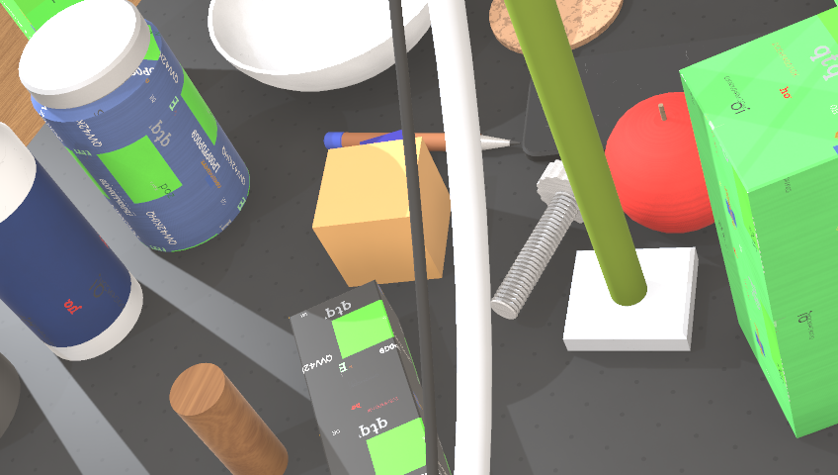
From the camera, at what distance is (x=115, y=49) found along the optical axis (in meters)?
0.685

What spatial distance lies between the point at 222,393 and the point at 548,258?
0.183 metres

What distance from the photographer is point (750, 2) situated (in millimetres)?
760

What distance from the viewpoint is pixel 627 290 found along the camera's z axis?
62.8cm

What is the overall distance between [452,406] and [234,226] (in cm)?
20.7

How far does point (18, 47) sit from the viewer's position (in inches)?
100.68

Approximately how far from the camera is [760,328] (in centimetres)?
55.6

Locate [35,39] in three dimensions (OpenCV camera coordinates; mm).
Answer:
(-215, -111, 716)

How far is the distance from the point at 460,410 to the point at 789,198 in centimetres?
14.4

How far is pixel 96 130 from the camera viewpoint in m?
0.696

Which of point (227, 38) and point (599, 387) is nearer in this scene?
point (599, 387)

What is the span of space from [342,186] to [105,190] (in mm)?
150

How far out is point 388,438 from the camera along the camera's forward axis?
60.6 centimetres

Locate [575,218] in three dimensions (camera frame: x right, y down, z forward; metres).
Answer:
(0.086, -0.011, 0.697)

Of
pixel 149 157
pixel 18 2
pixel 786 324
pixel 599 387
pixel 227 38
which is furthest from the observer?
pixel 227 38

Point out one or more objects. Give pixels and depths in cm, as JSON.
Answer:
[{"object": "cube", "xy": [379, 213], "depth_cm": 67.4}, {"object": "cylinder", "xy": [226, 422], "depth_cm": 61.4}]

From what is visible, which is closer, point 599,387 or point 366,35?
point 599,387

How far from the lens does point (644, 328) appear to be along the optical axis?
62.7cm
